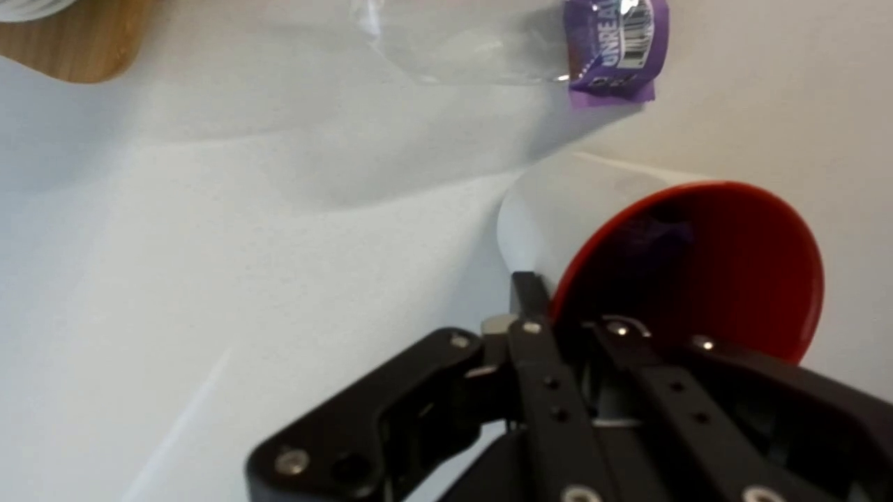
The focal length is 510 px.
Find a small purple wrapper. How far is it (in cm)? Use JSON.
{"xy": [618, 28], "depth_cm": 21.4}
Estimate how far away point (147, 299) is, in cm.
25.3
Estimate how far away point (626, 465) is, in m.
0.085
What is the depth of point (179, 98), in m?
0.230
